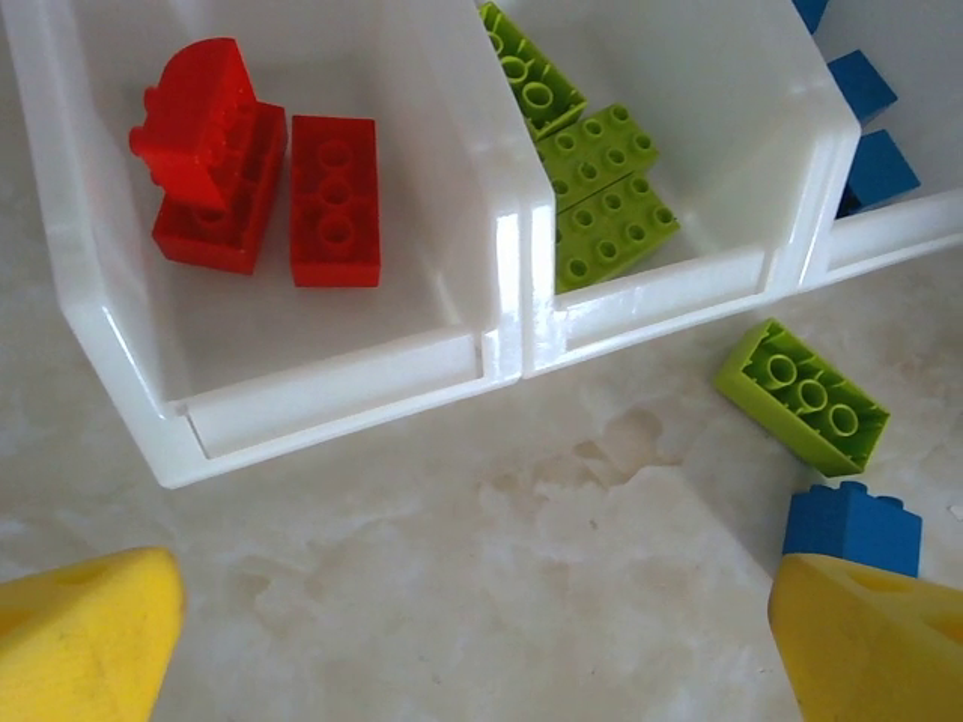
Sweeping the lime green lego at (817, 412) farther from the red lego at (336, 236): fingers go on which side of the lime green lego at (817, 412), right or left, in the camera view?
Left.
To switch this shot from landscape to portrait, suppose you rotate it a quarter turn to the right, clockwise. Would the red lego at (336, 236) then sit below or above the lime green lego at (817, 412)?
Above.
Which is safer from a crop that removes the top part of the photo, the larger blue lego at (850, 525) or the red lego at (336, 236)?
The larger blue lego.
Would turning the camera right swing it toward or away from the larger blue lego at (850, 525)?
Toward.
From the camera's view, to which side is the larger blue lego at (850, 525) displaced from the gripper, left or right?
Right.
